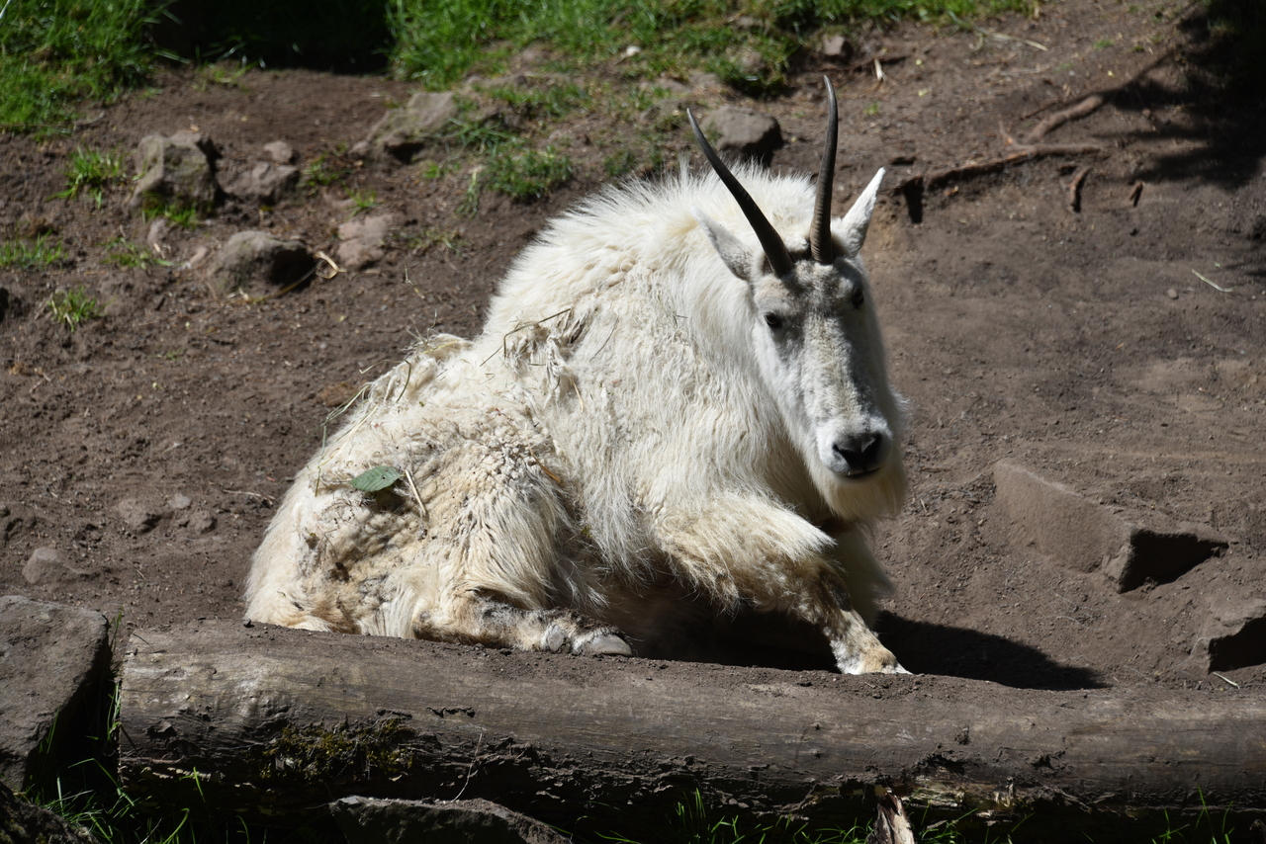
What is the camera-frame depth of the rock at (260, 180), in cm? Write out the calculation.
Opposite edges: (235, 179), (295, 186)
Real size across the line of sight ~ 8.2 cm
Size in the image = sqrt((295 - 235)**2 + (186 - 179)**2) = 60 px
Focal length ~ 6650 px
Depth = focal length * real size / size in the image = 6650 * 8.2 / 60 = 908.8 cm
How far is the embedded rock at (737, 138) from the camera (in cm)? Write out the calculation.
Opposite edges: (701, 123), (782, 143)
Real size across the line of sight ~ 11.7 cm
Size in the image = sqrt((782 - 701)**2 + (143 - 123)**2) = 83 px
Depth = focal length * real size / size in the image = 6650 * 11.7 / 83 = 937.4 cm
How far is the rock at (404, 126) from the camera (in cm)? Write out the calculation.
Opposite edges: (374, 160), (446, 92)
Real size across the line of sight ~ 13.8 cm
Size in the image = sqrt((446 - 374)**2 + (160 - 92)**2) = 99 px
Depth = focal length * real size / size in the image = 6650 * 13.8 / 99 = 927.0 cm
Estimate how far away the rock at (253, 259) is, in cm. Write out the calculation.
Opposite edges: (207, 266), (313, 261)
Real size across the line of sight ~ 14.3 cm
Size in the image = sqrt((313 - 207)**2 + (266 - 261)**2) = 106 px
Depth = focal length * real size / size in the image = 6650 * 14.3 / 106 = 897.1 cm
